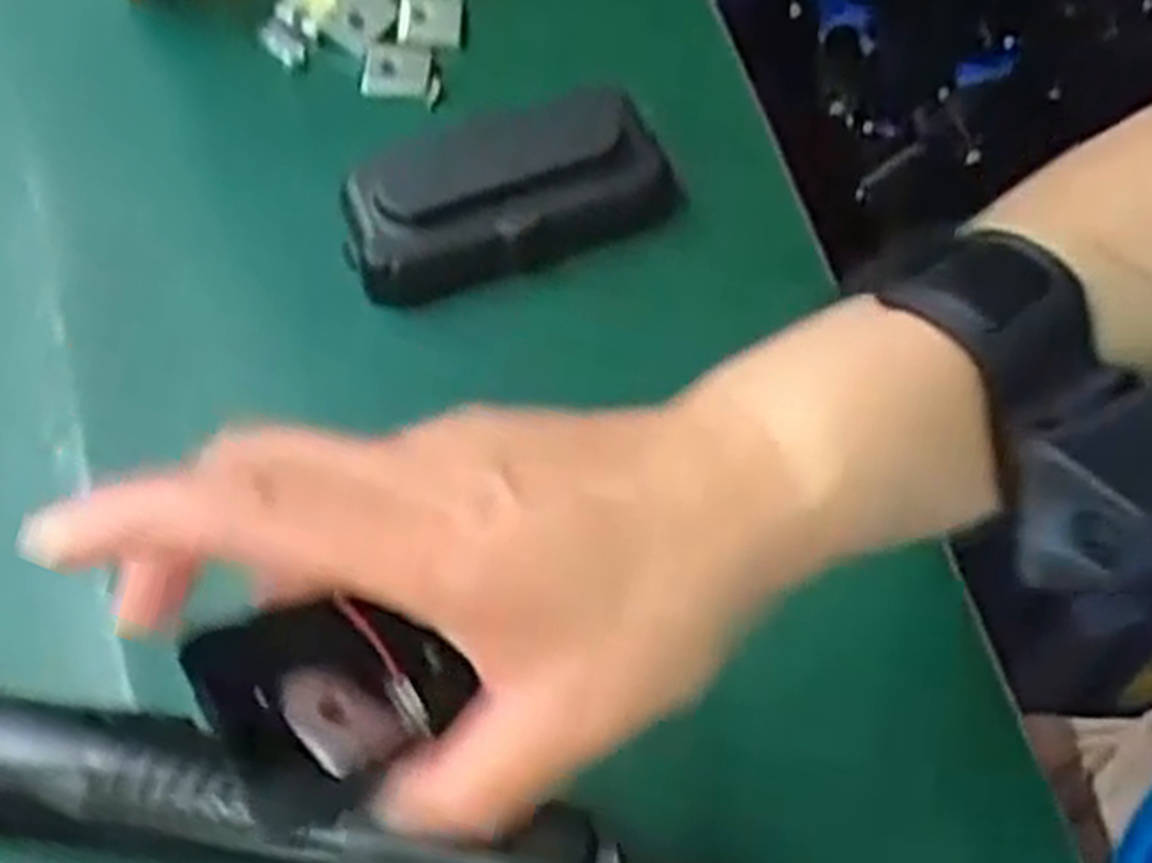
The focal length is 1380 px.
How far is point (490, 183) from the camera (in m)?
0.43
